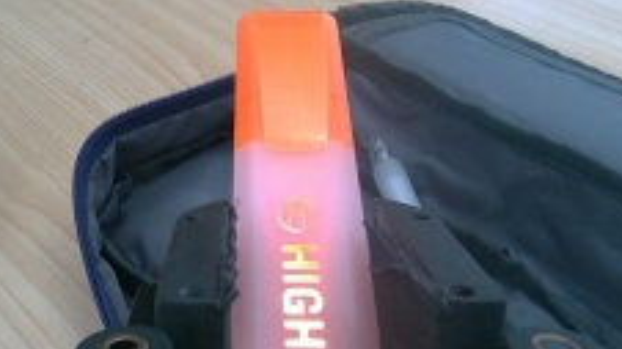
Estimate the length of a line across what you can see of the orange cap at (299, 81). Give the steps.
Real size ≈ 2.2 cm
Edge pixels: (238, 81), (342, 81)
Size in pixels = 342 - 238 = 104 px
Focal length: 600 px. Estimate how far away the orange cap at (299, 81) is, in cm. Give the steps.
Distance = focal length · real size / size in pixels = 600 · 2.2 / 104 = 12.7 cm
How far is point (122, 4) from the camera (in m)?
0.34
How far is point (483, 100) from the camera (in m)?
0.21
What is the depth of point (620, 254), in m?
0.18
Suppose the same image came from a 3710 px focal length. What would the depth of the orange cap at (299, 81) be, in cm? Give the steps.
Distance = focal length · real size / size in pixels = 3710 · 2.2 / 104 = 78.5 cm
